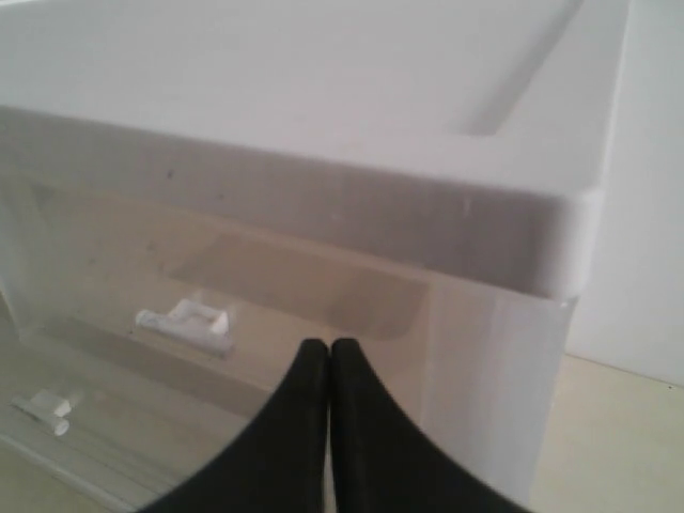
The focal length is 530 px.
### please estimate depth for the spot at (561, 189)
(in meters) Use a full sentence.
In this image, the depth of the spot at (561, 189) is roughly 0.072 m.

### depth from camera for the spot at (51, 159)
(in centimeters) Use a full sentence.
The depth of the spot at (51, 159) is 11.9 cm.

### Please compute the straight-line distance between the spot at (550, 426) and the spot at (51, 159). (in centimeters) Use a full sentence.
A string stretched from the spot at (550, 426) to the spot at (51, 159) would measure 29.5 cm.

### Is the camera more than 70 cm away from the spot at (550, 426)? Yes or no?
No

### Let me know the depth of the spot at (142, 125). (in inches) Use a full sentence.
The distance between the lens and the spot at (142, 125) is 4.1 in.

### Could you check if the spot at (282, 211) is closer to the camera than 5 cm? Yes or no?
No

